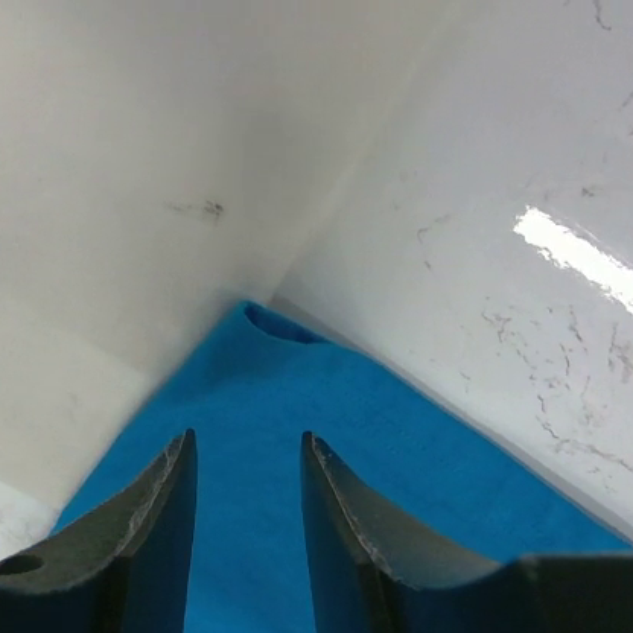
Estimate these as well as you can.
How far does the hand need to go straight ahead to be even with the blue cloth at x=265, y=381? Something like 3.4 centimeters.
